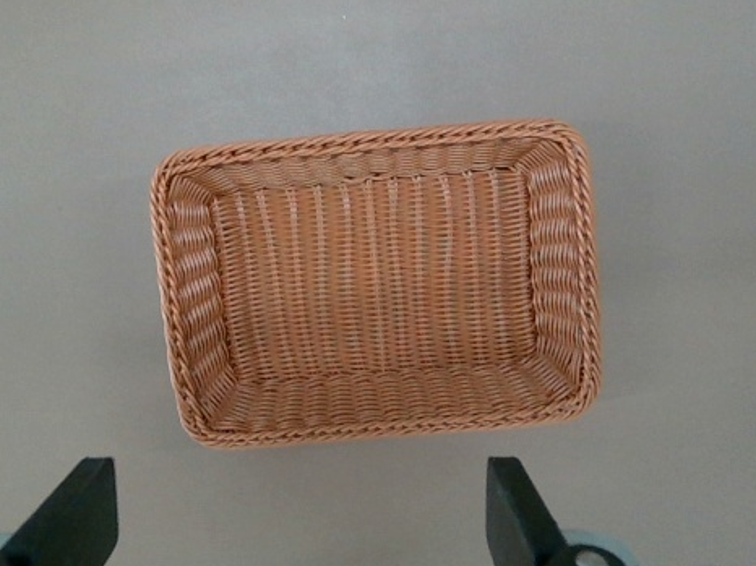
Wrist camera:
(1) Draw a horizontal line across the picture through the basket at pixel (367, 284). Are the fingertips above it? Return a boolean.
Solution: false
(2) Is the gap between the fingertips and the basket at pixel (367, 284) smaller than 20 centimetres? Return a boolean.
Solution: false
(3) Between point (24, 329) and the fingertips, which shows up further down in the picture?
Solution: the fingertips
